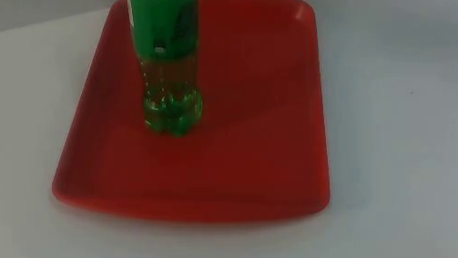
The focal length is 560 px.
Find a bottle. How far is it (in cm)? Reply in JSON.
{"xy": [161, 3], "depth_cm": 45.4}
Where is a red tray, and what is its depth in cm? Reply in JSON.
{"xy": [250, 164], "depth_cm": 54.5}
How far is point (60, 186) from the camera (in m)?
0.514
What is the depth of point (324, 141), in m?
0.555
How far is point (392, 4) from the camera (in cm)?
73.3
